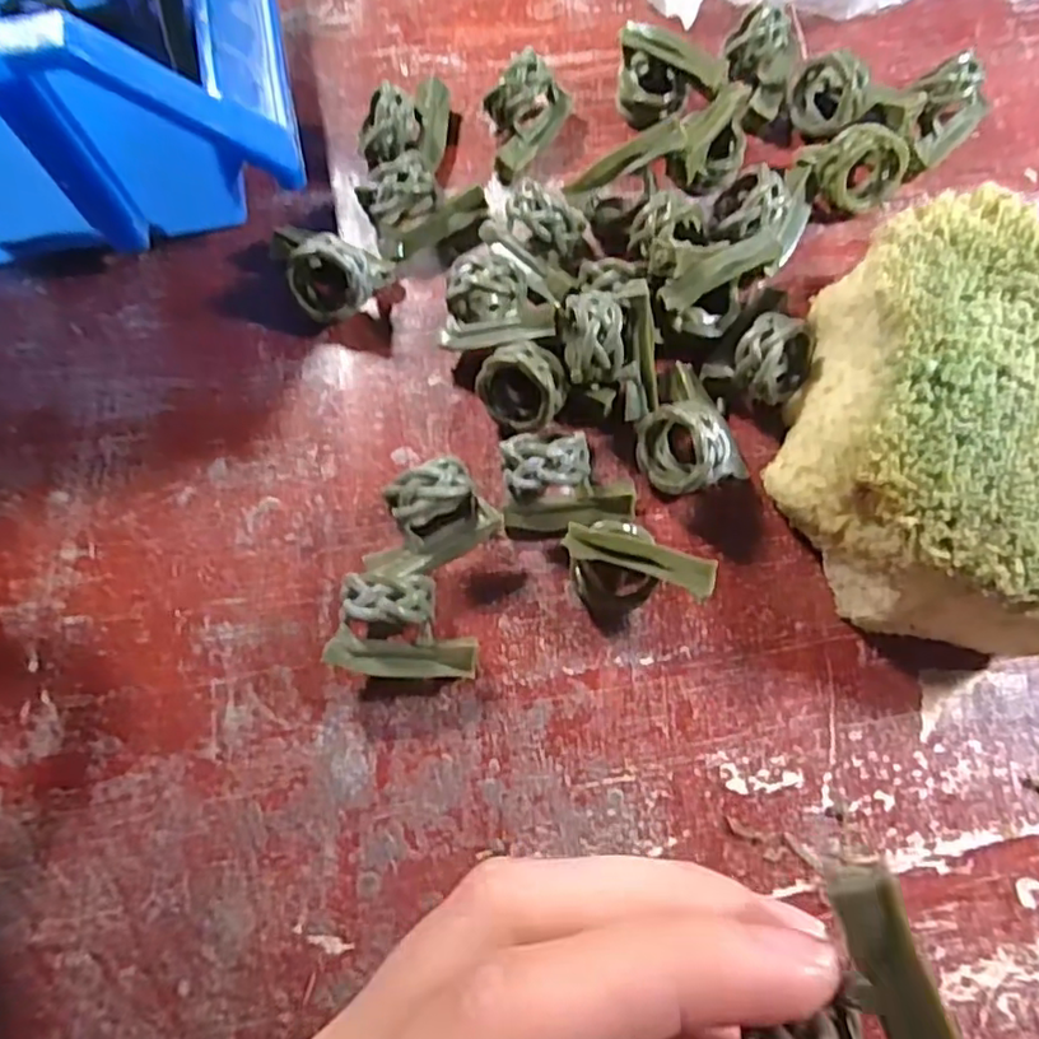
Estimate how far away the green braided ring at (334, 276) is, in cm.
22.1
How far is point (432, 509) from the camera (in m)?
0.189
